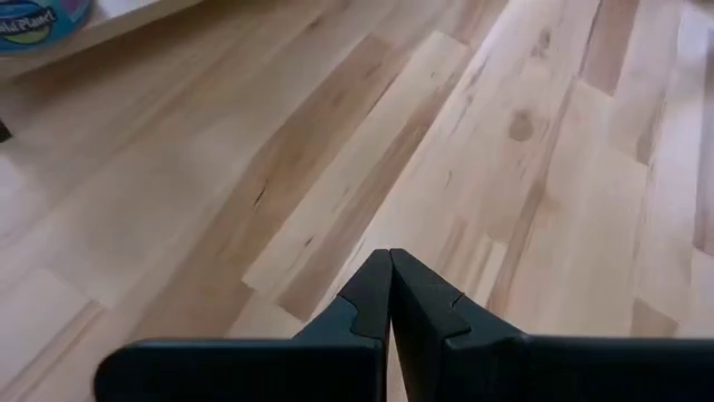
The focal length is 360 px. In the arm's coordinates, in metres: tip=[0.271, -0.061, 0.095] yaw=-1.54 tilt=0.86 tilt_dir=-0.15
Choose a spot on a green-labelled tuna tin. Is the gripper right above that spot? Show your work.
Green-labelled tuna tin: at (38, 21)
Spot straight below the gripper: (339, 326)
Gap right in the image ≈ -0.173 m
Gap up in the image ≈ 0.139 m
Image right, in the arm's axes = (cos(yaw), sin(yaw)) = (cos(-1.54), sin(-1.54)) = (0.031, -1.000)
Image up, in the arm's axes = (-sin(yaw), cos(yaw)) = (1.000, 0.031)
Move = gap right · image right + gap up · image up = -0.173 · (0.031, -1.000) + 0.139 · (1.000, 0.031) = (0.134, 0.177) m
Target = tip + move = (0.271, -0.061) + (0.134, 0.177) = (0.405, 0.116) m
Length of the move = √(0.134² + 0.177²) = 0.222 m
Lined up (within 0.02 m)? 0.222 ≥ 0.02, so no
